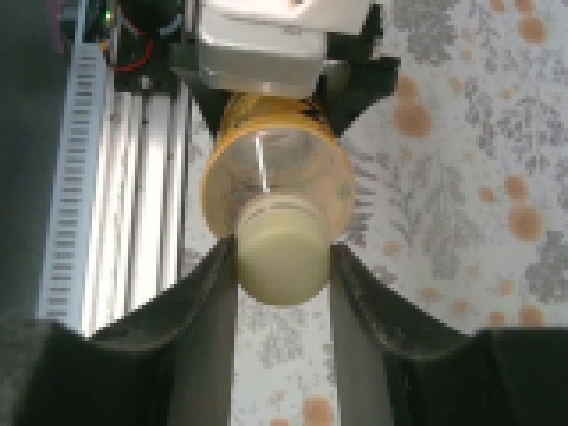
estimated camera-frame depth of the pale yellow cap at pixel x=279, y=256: 6 inches
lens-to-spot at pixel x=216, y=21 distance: 6 inches
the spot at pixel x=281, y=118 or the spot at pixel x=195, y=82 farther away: The spot at pixel x=195, y=82
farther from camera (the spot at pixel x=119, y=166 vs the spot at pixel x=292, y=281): The spot at pixel x=119, y=166
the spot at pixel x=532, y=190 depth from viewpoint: 21 inches
